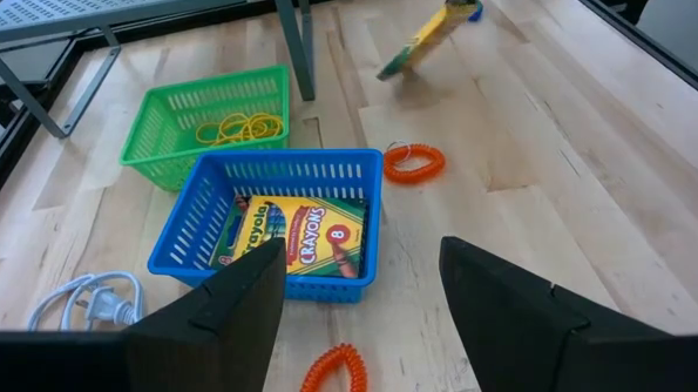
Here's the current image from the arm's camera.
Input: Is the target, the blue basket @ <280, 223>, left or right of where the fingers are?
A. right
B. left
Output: B.
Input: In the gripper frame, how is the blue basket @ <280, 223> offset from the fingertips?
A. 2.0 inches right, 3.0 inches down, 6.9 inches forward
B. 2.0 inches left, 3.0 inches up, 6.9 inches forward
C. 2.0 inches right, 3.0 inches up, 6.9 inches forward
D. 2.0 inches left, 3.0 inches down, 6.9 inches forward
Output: D.
